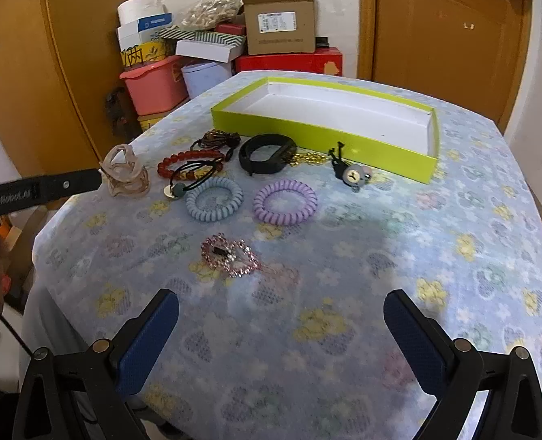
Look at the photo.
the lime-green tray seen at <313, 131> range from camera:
24.9 centimetres
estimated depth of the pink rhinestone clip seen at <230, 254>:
17.5 centimetres
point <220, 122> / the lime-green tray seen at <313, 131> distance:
13.0 centimetres
